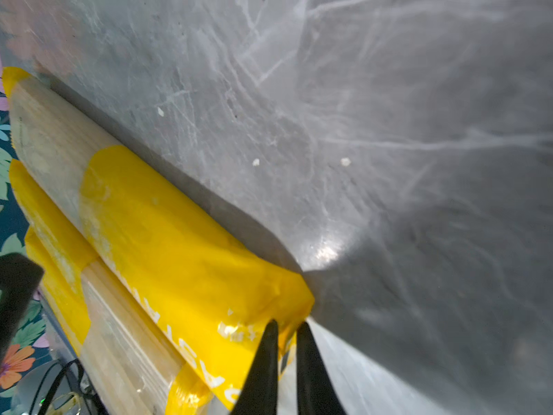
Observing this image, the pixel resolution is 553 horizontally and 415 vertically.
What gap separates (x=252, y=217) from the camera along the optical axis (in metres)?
0.108

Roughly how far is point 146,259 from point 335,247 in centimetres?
9.3

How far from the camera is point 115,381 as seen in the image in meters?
0.191

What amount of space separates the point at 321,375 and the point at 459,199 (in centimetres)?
6.2

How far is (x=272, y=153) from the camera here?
0.094 metres

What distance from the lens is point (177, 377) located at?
13.4cm

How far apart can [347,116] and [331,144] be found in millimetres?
10

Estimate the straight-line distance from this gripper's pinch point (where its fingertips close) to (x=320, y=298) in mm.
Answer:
20

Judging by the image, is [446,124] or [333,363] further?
[333,363]

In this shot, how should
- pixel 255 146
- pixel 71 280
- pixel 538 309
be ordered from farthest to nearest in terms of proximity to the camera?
pixel 71 280, pixel 255 146, pixel 538 309

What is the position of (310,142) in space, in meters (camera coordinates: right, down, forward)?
(0.013, -0.023, 0.085)

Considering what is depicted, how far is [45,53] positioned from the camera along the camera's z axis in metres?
0.187

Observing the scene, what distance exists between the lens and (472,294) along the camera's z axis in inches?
2.67

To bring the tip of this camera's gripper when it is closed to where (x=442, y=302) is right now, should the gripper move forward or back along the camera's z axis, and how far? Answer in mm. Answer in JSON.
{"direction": "back", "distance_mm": 23}

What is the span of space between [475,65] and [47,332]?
598mm

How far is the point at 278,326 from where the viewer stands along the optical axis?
90 millimetres

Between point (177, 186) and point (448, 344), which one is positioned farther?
point (177, 186)

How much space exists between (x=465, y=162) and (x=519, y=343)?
0.170 feet

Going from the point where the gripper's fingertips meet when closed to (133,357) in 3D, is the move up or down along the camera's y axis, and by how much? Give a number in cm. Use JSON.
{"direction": "down", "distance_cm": 4.3}

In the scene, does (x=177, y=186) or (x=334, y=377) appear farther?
(x=177, y=186)

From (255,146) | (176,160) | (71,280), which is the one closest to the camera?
(255,146)

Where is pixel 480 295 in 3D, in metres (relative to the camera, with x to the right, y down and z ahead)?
(0.061, 0.025, 0.067)

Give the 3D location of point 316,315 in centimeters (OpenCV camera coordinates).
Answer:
(1.8, 4.4, 10.2)

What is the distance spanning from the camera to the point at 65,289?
21.3 cm

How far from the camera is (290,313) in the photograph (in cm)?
9.3

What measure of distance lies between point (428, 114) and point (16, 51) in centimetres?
33.7

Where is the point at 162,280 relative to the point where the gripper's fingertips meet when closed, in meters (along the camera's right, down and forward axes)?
(-0.057, -0.015, 0.018)
